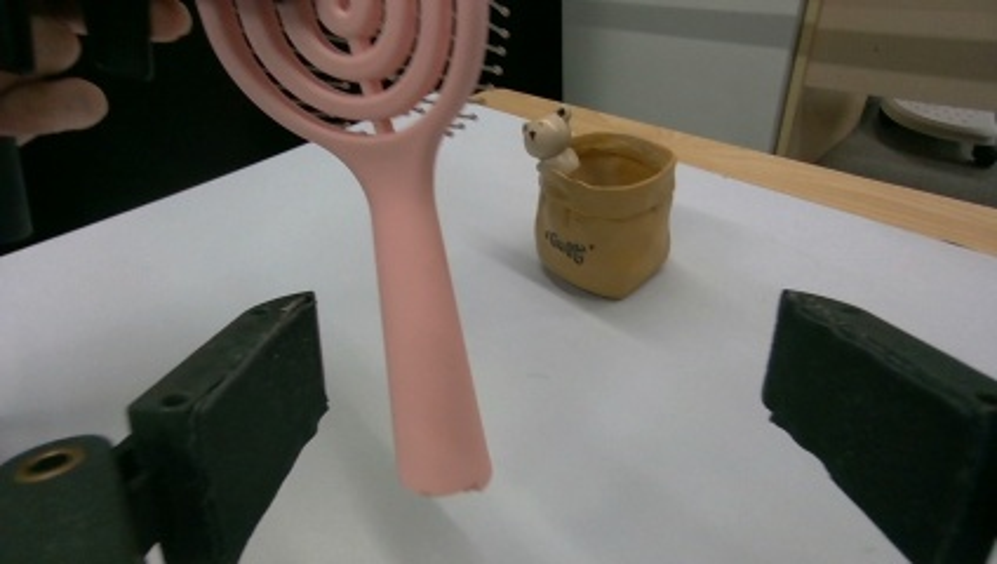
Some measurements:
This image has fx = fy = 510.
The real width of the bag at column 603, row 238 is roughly 0.072 m.
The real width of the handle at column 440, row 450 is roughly 0.021 m.
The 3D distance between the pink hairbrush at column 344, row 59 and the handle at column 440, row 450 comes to 0.108 m.
